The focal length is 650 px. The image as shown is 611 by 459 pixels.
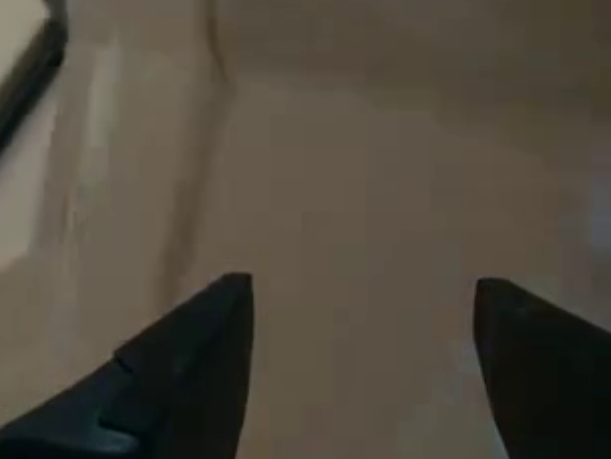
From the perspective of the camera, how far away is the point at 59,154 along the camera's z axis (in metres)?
0.560

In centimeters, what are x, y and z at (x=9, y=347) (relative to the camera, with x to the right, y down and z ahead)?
(-20.4, 8.0, 45.0)

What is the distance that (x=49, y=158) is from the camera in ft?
1.830

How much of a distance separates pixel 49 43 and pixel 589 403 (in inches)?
27.46

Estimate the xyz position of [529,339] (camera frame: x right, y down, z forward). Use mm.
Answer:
(30, 14, 87)

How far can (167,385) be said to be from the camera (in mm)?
69

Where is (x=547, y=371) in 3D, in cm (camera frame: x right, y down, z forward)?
(3.0, 1.8, 8.2)

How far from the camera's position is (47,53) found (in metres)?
0.654

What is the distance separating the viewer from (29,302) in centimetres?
47.0

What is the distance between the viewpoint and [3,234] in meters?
0.514

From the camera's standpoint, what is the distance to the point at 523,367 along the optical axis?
0.088 m

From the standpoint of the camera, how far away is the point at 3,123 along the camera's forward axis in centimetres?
59.7

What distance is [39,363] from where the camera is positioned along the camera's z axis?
439 millimetres
